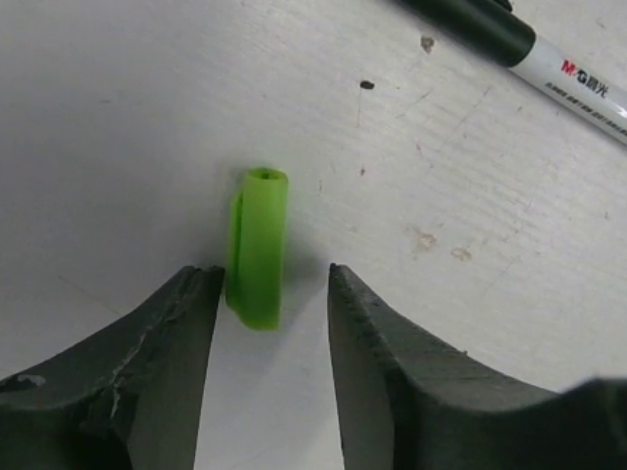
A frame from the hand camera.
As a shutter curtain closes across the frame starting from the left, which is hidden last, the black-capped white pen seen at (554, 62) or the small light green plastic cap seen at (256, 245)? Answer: the black-capped white pen
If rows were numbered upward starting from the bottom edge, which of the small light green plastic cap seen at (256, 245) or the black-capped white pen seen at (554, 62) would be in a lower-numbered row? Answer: the small light green plastic cap
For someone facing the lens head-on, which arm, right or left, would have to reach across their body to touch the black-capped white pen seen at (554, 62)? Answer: right
